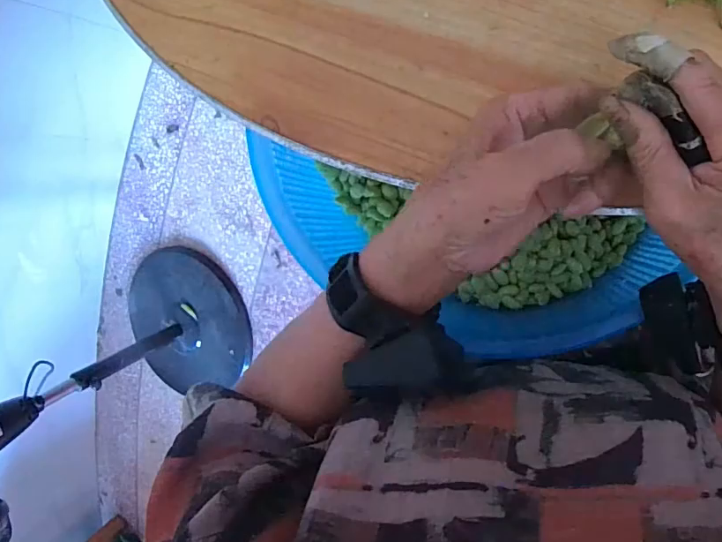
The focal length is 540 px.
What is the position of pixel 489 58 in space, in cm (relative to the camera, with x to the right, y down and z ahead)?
(7.4, -12.6, 29.8)

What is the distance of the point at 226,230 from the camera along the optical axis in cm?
124.9

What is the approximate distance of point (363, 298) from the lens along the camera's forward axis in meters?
0.302

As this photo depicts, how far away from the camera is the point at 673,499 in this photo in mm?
230

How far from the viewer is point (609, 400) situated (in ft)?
0.973

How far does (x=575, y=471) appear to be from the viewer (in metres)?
0.260

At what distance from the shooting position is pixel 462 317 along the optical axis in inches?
17.04

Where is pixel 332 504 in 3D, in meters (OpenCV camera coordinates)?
(-0.022, 0.120, 0.263)

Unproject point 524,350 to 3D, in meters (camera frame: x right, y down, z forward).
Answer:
(0.114, 0.058, 0.373)

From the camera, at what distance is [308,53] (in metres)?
0.333

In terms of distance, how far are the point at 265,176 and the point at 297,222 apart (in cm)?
4.4

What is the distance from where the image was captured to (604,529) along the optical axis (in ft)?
0.748

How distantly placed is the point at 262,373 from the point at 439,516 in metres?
0.153

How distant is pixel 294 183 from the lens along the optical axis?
16.87 inches

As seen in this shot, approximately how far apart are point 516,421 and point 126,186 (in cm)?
129.4

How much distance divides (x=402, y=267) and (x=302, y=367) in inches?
4.14
